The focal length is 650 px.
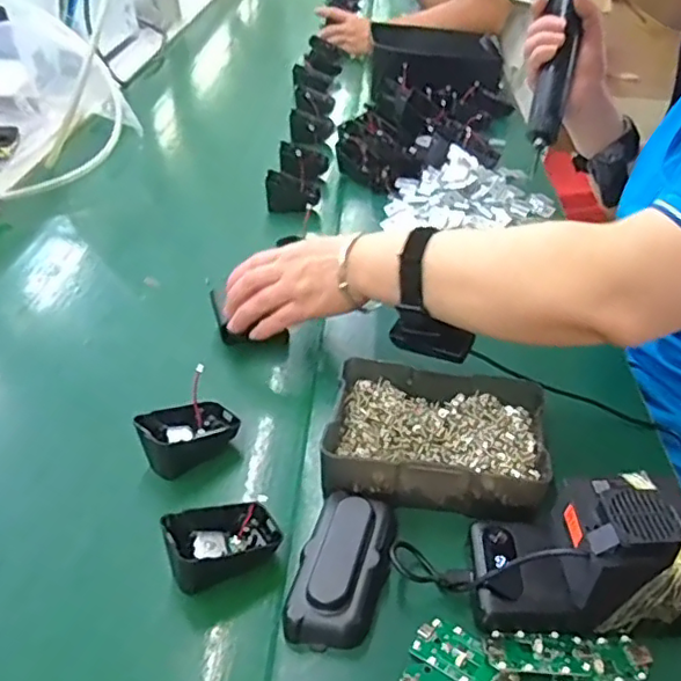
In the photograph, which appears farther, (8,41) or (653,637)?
(8,41)

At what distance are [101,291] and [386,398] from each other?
34.1 centimetres

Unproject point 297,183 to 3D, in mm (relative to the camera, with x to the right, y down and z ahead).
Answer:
(-47, -191, 878)

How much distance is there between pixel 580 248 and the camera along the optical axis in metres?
0.454

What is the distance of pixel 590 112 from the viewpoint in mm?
722

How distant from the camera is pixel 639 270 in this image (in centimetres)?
43.3

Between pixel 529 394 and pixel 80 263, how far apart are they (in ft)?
1.676

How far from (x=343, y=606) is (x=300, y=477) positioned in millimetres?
129

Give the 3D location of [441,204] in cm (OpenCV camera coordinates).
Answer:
(13.2, -16.6, 83.9)

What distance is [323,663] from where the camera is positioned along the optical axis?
354mm

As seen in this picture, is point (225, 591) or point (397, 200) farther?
point (397, 200)

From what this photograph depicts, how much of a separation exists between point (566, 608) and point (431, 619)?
0.083 m

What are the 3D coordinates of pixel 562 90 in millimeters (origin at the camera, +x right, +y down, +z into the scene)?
(236, -256, 699)

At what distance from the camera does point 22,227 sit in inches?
33.92

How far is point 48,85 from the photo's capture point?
115.9cm

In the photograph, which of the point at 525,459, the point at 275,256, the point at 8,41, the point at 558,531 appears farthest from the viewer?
the point at 8,41

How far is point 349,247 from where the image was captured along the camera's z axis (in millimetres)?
561

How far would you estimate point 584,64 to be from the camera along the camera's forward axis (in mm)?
702

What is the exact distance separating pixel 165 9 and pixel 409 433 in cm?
146.5

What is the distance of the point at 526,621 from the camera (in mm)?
367

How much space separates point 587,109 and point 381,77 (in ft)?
1.747

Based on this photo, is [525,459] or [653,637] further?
[525,459]

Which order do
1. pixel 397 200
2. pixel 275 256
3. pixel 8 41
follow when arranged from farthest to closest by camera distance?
pixel 8 41
pixel 397 200
pixel 275 256
